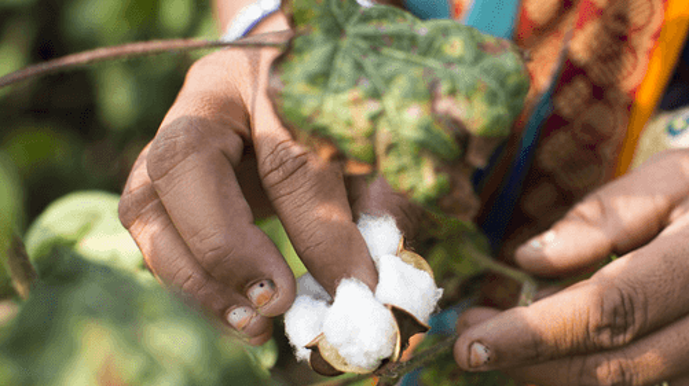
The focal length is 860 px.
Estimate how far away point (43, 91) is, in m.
0.28
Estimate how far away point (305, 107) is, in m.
0.17
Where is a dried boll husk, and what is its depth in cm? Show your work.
Location: (400, 334)
Endpoints: (323, 375), (433, 278)
Size in the image = sqrt((433 - 323)^2 + (375 - 278)^2) = 147 px
Physical size ≈ 3.7 cm
Distance = focal length * physical size / size in the image = 860 * 3.7 / 147 = 21.6 cm
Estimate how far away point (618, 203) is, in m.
0.30
